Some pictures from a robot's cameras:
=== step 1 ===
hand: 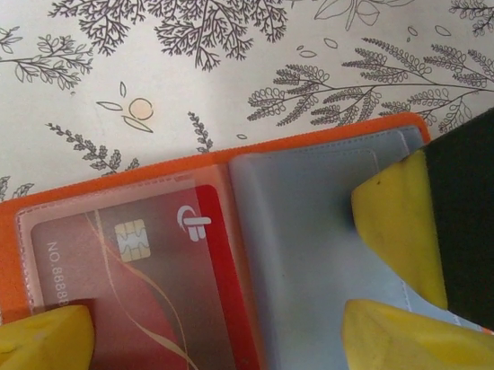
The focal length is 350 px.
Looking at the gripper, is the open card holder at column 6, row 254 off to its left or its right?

left

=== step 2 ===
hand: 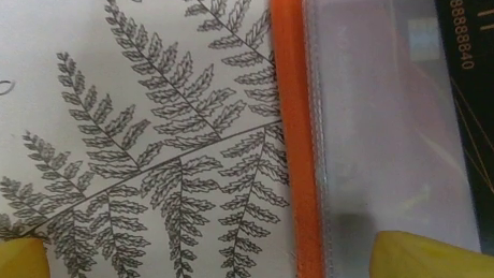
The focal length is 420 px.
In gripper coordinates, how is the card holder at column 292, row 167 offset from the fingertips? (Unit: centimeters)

2.1 to the right, 1.1 up and 1.8 forward

